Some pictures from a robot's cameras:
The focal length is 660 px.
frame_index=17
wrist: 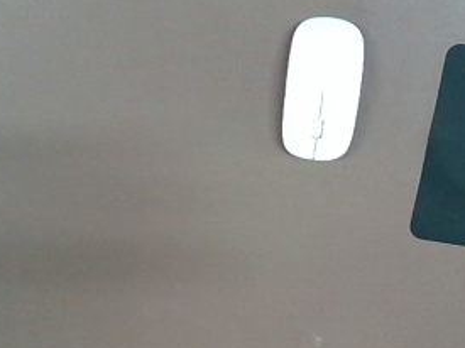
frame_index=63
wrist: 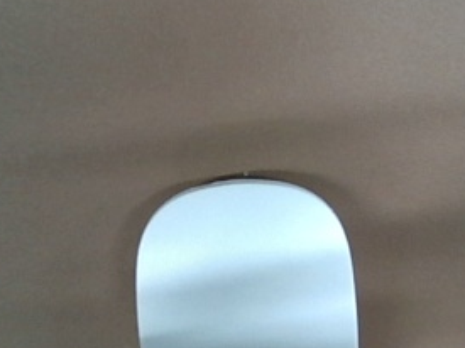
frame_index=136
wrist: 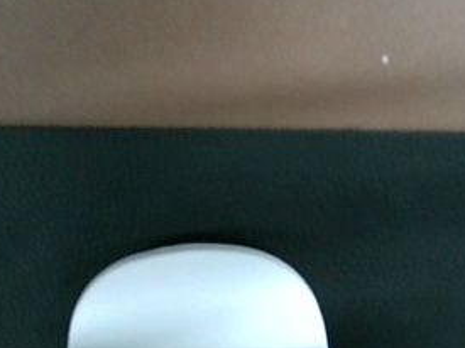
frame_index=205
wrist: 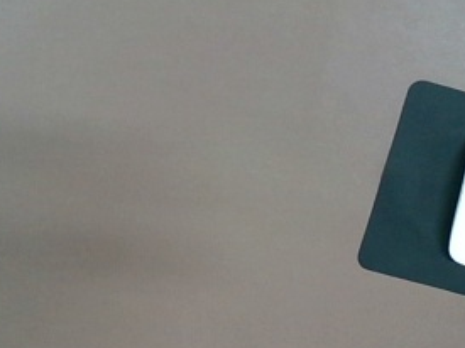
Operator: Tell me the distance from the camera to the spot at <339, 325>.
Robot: About 0.559 m.
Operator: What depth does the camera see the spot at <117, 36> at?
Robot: About 0.527 m.
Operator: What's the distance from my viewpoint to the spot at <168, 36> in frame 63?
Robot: About 0.164 m.
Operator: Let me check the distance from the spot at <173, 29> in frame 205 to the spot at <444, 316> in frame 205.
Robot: About 0.330 m.
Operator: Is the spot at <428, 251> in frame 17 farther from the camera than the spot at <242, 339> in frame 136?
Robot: Yep.
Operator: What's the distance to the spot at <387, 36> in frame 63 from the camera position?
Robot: About 0.164 m.
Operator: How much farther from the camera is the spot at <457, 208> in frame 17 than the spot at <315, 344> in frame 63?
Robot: 0.359 m.
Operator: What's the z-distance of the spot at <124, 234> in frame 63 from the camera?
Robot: About 0.184 m.
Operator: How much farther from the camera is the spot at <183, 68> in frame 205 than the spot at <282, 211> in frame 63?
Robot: 0.356 m.
